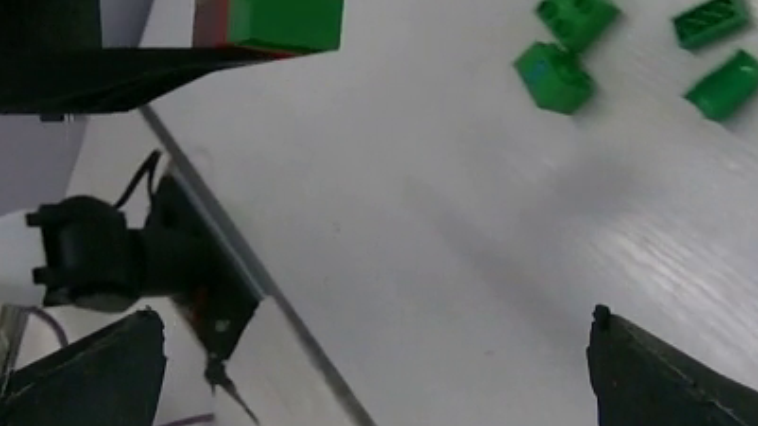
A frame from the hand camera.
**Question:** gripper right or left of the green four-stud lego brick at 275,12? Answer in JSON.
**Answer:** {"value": "right"}

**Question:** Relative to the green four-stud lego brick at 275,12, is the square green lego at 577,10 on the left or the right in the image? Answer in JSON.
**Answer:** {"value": "right"}

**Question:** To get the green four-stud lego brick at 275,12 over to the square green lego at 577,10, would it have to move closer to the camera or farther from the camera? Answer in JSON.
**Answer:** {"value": "farther"}

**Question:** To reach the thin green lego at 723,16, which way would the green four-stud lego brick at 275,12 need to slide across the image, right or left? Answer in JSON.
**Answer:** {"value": "right"}

